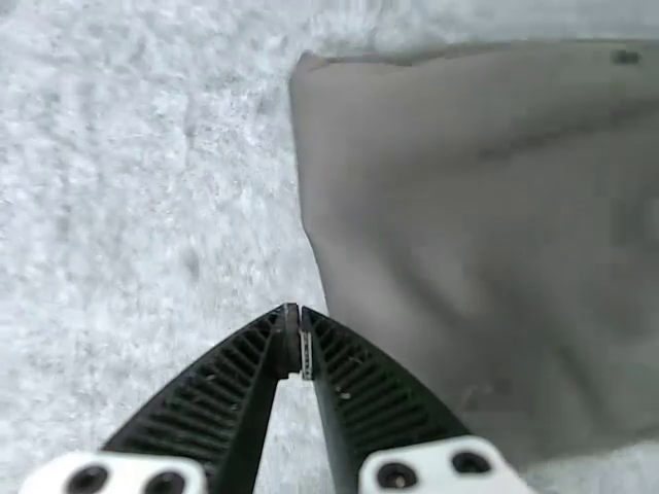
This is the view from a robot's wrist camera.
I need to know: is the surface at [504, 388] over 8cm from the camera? Yes
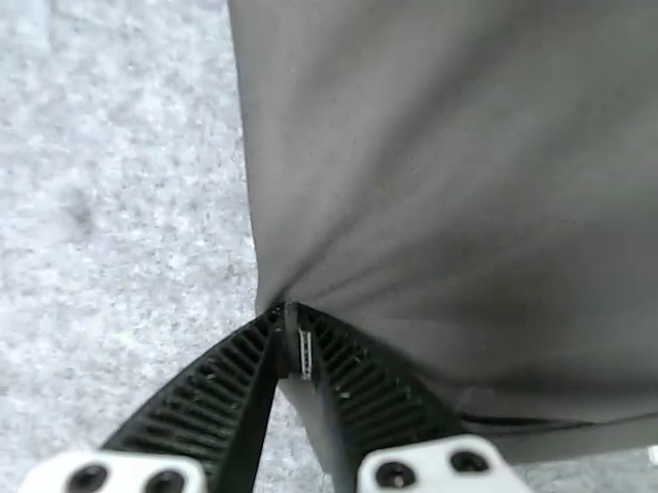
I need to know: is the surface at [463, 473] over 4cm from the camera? Yes
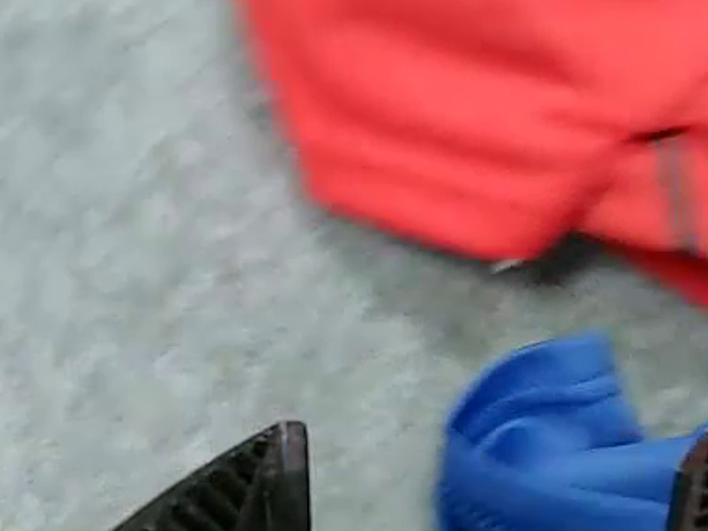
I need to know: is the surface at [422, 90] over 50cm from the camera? No
